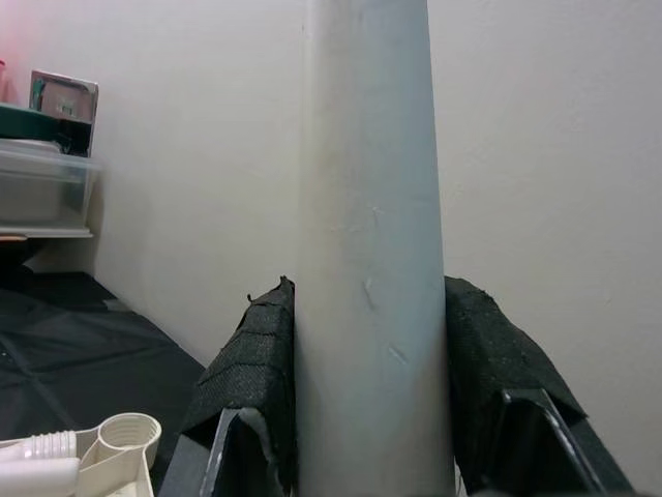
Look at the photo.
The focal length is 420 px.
**Question:** Depth check: which is nearer the camera, the surface at x=350, y=422 or the surface at x=495, y=233?
**Answer:** the surface at x=350, y=422

**Question:** Compute the depth of the surface at x=30, y=432 in camera coordinates. Measure in inches.
**Answer:** 17.0 inches

**Question:** Is it the surface at x=394, y=405 or the surface at x=72, y=89 that's closer to the camera?
**Answer:** the surface at x=394, y=405

**Question:** Which is further off, the surface at x=546, y=29 or the surface at x=336, y=191?
**Answer:** the surface at x=546, y=29

**Question:** Estimate, in the real 3D scene, the distance from the surface at x=72, y=89 to the surface at x=30, y=432. Measure in inches.
**Answer:** 28.7 inches

